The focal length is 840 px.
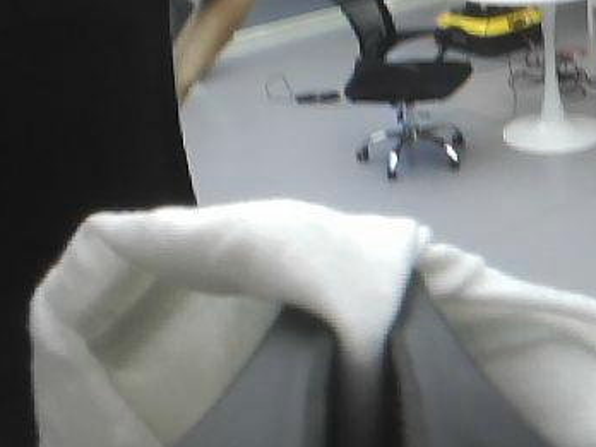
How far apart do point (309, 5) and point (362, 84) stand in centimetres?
188.2

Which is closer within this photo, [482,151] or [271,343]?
[271,343]

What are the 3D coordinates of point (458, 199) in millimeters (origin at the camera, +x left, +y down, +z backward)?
(-623, -91, -3280)

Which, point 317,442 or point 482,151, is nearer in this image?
point 317,442

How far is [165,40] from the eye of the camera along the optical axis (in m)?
1.10

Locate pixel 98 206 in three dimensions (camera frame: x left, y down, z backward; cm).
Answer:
(25.5, -2.4, -111.9)

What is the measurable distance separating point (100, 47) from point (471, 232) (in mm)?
2204

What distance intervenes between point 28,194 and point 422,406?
1.05m

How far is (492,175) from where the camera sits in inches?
134.35

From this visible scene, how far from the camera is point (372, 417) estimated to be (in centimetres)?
9.9

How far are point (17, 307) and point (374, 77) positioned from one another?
2.32m

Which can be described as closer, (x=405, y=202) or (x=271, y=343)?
(x=271, y=343)

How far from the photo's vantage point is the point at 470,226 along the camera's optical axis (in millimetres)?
3080

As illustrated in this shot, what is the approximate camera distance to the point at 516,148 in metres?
3.61

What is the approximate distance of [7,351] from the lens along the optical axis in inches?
46.73

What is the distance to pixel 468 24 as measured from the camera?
439.0cm

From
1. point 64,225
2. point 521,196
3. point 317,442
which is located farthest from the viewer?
point 521,196

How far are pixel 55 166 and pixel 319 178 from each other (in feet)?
8.55

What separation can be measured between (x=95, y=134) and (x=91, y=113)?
0.03 meters

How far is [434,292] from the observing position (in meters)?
0.12

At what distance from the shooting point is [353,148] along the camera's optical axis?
3883 millimetres

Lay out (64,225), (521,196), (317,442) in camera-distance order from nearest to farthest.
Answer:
(317,442) → (64,225) → (521,196)

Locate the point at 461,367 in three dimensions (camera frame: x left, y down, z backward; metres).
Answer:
(-0.017, 0.015, -0.091)
